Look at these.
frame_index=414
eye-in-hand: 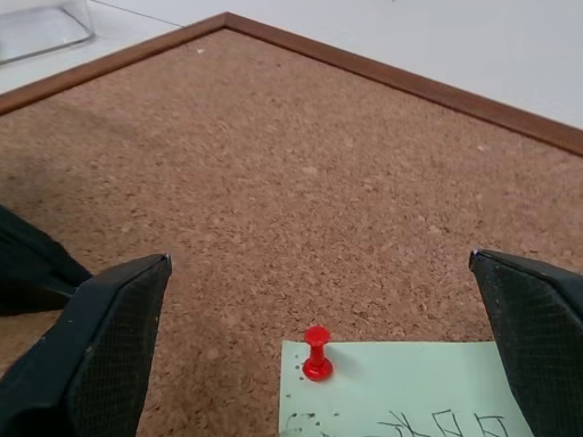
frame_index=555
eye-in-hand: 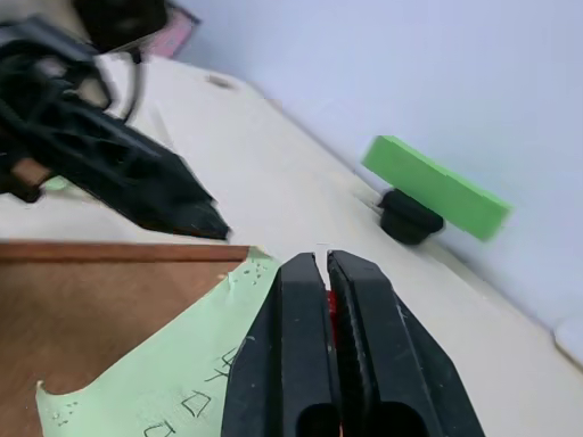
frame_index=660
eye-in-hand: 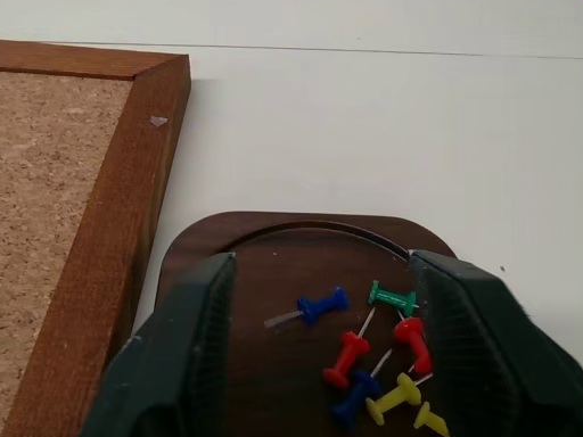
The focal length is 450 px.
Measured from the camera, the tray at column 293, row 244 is fifteen centimetres away.
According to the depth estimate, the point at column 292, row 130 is nineteen centimetres from the camera.
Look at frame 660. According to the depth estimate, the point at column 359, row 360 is thirteen centimetres from the camera.
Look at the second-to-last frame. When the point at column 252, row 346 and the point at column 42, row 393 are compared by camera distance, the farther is the point at column 42, row 393.
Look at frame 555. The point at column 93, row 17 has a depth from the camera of eighteen centimetres.
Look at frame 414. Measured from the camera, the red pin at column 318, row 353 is eleven centimetres away.
